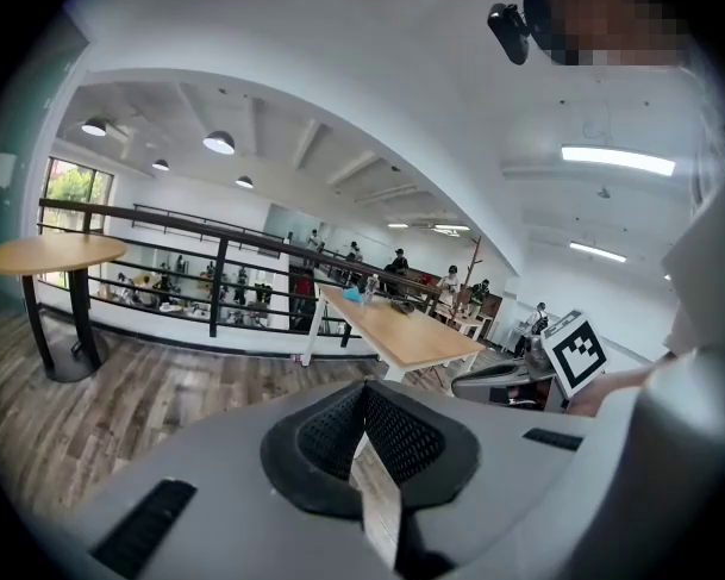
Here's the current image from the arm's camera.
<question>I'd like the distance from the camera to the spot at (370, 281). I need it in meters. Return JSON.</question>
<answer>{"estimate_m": 1.26}</answer>
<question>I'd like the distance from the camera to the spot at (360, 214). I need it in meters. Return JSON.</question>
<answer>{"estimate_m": 6.69}</answer>
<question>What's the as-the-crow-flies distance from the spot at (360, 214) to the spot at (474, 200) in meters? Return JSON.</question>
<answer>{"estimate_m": 4.98}</answer>
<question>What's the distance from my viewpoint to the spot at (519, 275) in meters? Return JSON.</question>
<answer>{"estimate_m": 4.08}</answer>
